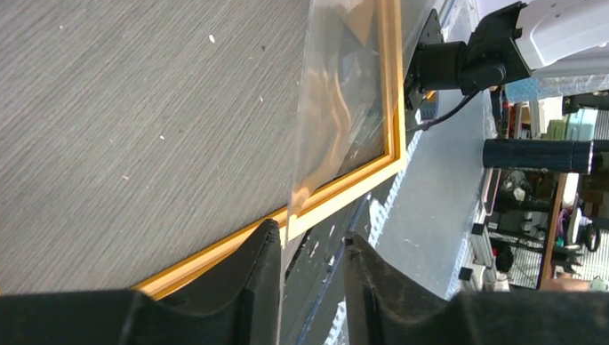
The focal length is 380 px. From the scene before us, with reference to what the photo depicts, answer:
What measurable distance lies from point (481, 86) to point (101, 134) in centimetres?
42.3

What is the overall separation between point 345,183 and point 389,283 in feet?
1.056

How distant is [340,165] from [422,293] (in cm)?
34.0

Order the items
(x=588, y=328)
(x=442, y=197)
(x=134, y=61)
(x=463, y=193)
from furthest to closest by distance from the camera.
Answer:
(x=463, y=193) > (x=442, y=197) > (x=134, y=61) > (x=588, y=328)

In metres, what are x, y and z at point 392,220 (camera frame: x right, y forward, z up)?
(0.122, 0.522, -0.066)

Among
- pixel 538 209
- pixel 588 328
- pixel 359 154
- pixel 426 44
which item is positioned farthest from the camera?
pixel 538 209

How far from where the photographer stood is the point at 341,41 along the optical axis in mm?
401

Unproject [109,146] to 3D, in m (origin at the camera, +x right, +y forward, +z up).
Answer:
(-0.113, 0.229, 0.015)

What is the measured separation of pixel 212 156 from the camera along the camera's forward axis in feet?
0.941

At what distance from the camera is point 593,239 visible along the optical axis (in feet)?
11.052

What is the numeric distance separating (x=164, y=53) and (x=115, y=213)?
0.105 meters

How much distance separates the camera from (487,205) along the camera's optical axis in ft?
2.923

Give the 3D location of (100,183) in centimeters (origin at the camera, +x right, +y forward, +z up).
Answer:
(-11.8, 22.6, -0.7)

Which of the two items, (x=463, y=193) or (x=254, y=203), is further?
(x=463, y=193)

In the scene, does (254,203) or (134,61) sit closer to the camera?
(134,61)

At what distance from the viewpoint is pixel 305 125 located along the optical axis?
1.201ft

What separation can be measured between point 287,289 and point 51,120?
239 millimetres

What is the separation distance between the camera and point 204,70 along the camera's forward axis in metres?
0.277

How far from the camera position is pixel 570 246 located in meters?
2.536

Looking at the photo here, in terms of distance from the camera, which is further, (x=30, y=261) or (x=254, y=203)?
(x=254, y=203)

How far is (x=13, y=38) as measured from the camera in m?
0.192

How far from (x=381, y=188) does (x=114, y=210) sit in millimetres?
335

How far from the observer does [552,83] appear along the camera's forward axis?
82.0 centimetres
